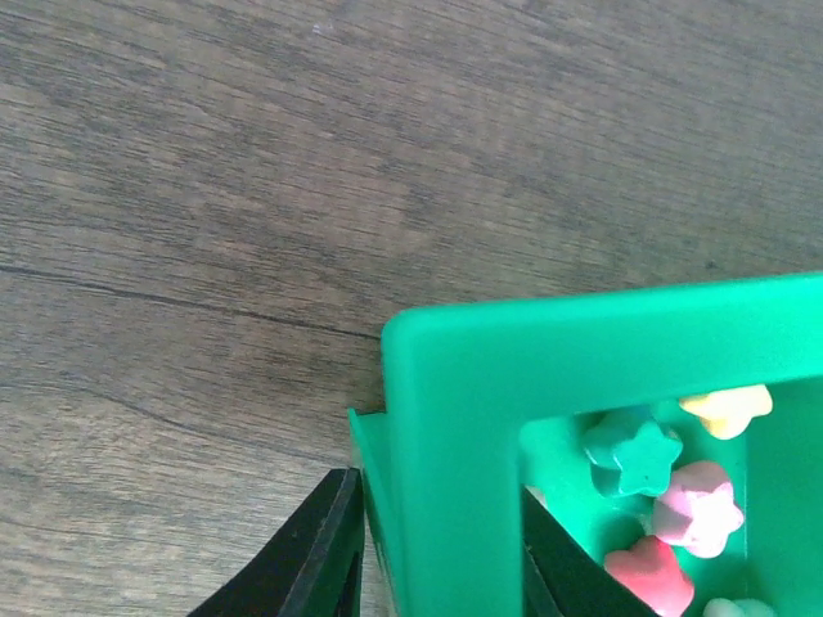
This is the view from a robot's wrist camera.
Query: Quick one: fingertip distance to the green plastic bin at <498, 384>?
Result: 1.7 in
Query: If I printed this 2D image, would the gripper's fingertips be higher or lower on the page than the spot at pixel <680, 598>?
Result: higher
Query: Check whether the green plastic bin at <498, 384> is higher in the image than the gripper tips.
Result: yes
